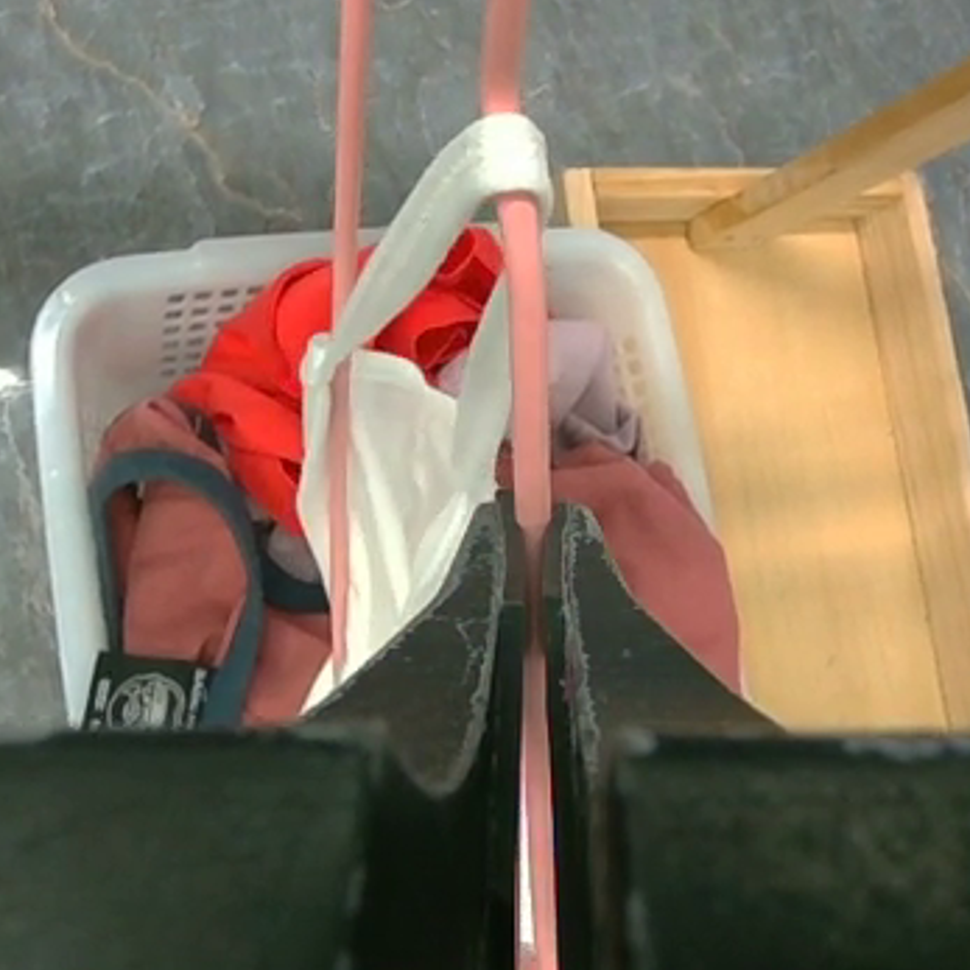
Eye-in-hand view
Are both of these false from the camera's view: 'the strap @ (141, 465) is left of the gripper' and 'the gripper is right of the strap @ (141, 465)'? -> no
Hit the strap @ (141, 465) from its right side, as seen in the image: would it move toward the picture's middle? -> no
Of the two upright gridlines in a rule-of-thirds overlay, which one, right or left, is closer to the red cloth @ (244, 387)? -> left
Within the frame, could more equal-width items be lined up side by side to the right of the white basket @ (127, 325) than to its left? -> yes
